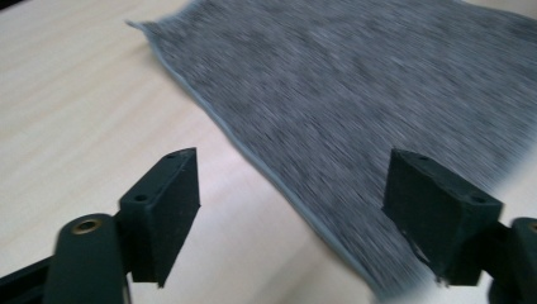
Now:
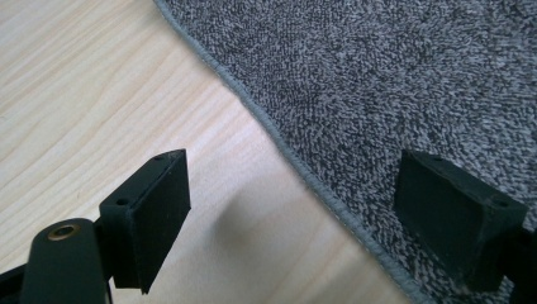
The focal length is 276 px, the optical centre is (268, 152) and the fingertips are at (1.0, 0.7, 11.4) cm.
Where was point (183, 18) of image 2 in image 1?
[171, 61]
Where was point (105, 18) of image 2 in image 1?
[112, 64]
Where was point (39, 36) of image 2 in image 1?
[56, 75]
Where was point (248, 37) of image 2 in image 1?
[215, 77]
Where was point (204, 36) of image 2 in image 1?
[186, 73]
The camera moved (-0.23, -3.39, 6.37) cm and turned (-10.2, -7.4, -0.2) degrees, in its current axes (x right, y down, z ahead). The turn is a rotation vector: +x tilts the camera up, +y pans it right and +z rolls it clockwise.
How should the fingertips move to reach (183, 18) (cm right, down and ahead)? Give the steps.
In image 1: (171, 61)
Lens distortion: small
With the camera's turn undone = (171, 61) rotated by (10.2, 7.4, 0.2) degrees = (204, 7)
Parallax in x = 204 − 183 = 21 px
Pixels from centre = 204 − 268 = -64 px
Depth = (focal length × move right − pixels from centre × move ahead) / parallax = (276 × (-0.23) − (-64) × 6.37) / 21 = (-63.48 − (-407.68)) / 21 = 344.2 / 21 = 16.4 cm
Right of the camera = (x − centre x) × depth / focal length = (183 − 268) × 16.4 / 276 = -5.1 cm
Down from the camera = (y − centre y) × depth / focal length = (18 − 152) × 16.4 / 276 = -8.0 cm
Offset = (right, down, depth) − fingertips = (-5.1, -8.0, 16.4) − (1.0, 0.7, 11.4) = (-6.1, -8.7, 5.0) cm
Would the fingertips close on that exact spot? no
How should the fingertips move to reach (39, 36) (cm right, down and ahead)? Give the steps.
In image 1: (56, 75)
Lens distortion: small
With the camera's turn undone = (56, 75) rotated by (10.2, 7.4, 0.2) degrees = (97, 27)
Parallax in x = 97 − 39 = 58 px
Pixels from centre = 97 − 268 = -171 px
Depth = (focal length × move right − pixels from centre × move ahead) / parallax = (276 × (-0.23) − (-171) × 6.37) / 58 = (-63.48 − (-1089.27)) / 58 = 1025.79 / 58 = 17.7 cm
Right of the camera ≈ -14.8 cm
Down from the camera ≈ -7.6 cm
Offset = (right, down, depth) − fingertips = (-14.8, -7.6, 17.7) − (1.0, 0.7, 11.4) = (-15.8, -8.3, 6.3) cm
Would the fingertips close on that exact spot? no
